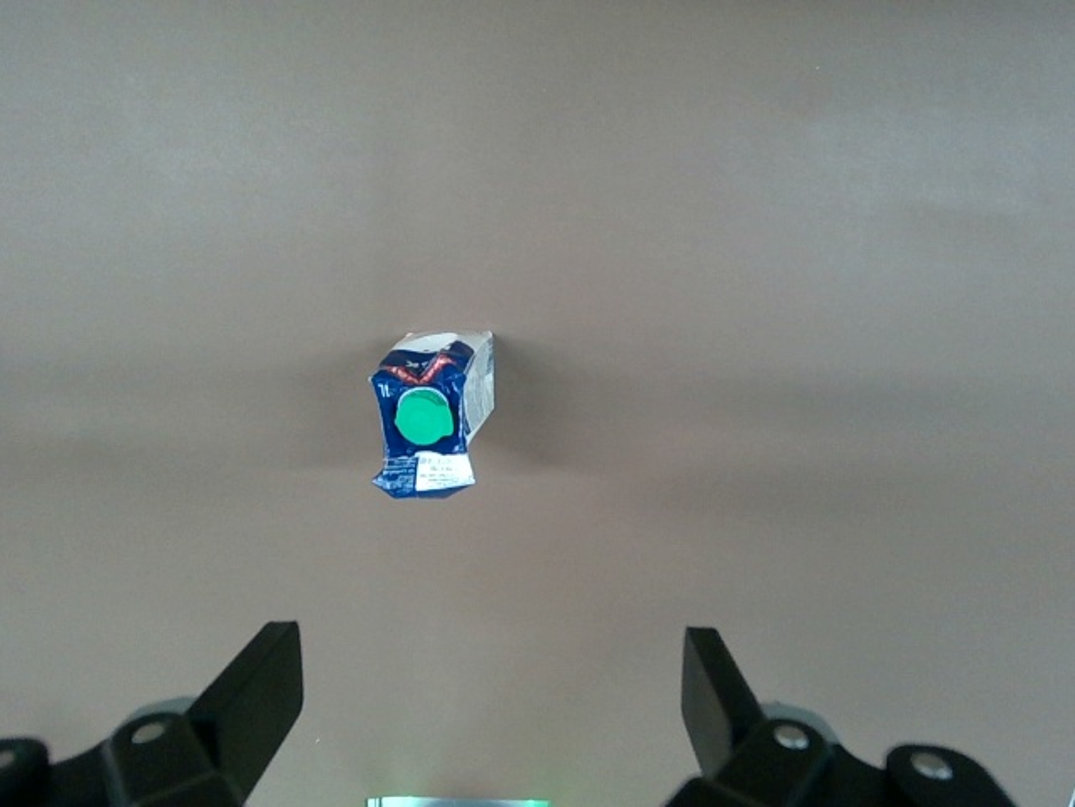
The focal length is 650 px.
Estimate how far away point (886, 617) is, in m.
0.64
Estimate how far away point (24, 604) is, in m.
0.62
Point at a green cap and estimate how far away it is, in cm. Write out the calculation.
Pixel: (424, 421)
Edges: (410, 390), (435, 441)
Apparent span = √((435 − 410)² + (441 − 390)²) = 57 px
Physical span ≈ 3.4 cm
Depth = focal length × physical span / apparent span = 650 × 3.4 / 57 = 38.8 cm
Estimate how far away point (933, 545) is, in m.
0.62
